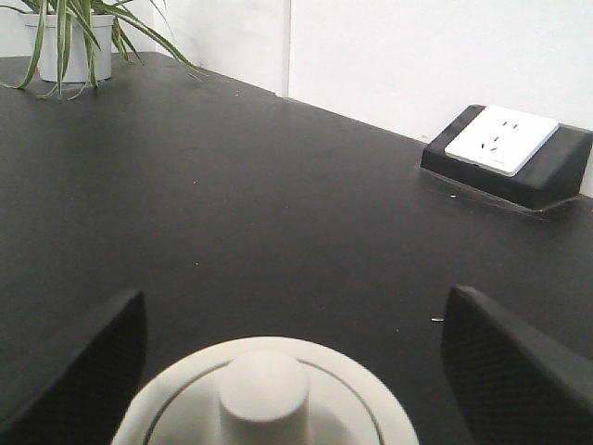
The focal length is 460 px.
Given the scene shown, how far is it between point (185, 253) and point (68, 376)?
292 millimetres

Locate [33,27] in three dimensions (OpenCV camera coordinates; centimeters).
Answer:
(-50.3, -34.4, 88.7)

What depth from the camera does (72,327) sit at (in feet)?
0.307

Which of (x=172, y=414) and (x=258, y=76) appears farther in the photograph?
(x=258, y=76)

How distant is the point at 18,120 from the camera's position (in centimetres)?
68.5

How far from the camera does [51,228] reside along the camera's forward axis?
0.395m

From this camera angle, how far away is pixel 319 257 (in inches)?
14.63

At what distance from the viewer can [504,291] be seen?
1.111ft

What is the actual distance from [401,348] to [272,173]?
0.999 feet

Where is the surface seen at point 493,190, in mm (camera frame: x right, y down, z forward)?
(217, -17, 502)

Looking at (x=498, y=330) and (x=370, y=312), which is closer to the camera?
(x=498, y=330)

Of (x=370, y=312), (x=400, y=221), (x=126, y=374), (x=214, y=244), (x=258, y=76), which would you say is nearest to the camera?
(x=126, y=374)

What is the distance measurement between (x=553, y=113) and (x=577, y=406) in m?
0.531

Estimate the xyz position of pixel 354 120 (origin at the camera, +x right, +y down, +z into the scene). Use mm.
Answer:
(101, -146, 780)

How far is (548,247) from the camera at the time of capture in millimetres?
403

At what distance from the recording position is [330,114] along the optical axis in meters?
0.811

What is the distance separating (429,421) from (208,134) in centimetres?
51.7

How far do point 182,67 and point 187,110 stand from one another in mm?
458

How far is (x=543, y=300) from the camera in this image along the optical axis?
0.330 m

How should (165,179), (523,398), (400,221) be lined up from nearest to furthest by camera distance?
(523,398) < (400,221) < (165,179)

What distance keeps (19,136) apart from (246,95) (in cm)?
41.8

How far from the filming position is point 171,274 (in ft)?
1.118

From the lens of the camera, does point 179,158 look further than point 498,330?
Yes
